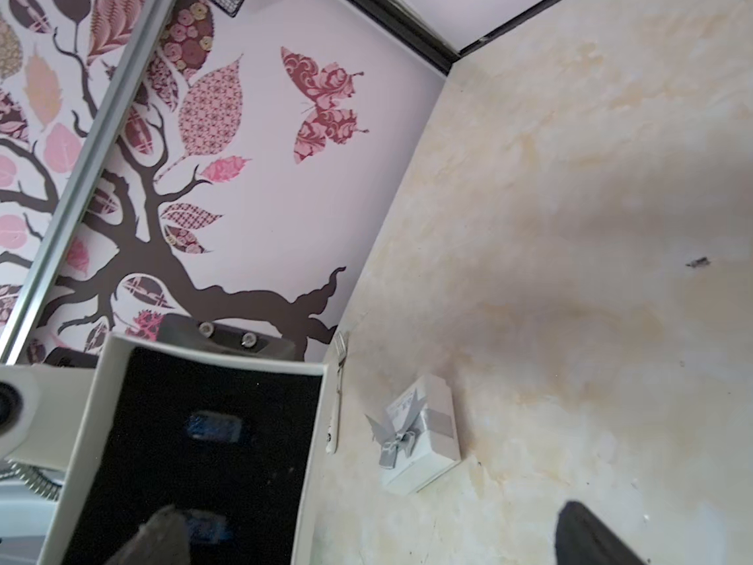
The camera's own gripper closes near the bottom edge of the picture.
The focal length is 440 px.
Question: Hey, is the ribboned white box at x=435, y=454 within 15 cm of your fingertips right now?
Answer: Nope

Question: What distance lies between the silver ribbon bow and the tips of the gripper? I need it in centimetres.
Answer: 31.2 cm

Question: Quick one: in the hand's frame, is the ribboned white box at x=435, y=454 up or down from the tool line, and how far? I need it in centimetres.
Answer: Down: 19.2 cm

